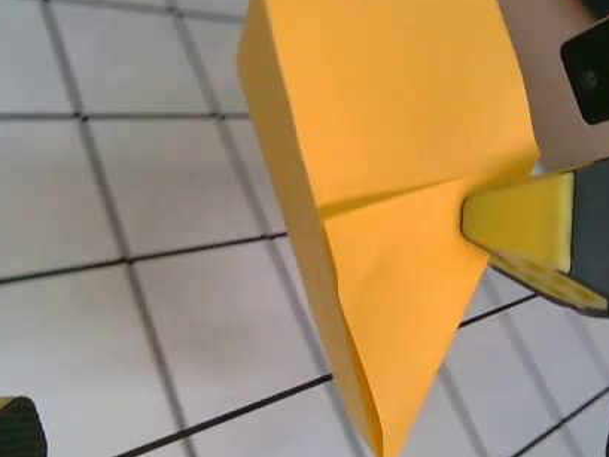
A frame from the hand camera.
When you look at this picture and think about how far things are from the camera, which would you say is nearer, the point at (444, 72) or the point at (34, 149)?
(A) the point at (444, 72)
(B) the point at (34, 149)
(A)
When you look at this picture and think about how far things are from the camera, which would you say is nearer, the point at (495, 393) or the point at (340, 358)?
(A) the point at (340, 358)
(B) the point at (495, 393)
(A)
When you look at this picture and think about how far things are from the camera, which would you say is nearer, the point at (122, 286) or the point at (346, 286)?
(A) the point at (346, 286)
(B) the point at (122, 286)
(A)
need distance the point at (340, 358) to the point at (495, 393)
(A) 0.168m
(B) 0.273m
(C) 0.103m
(B)
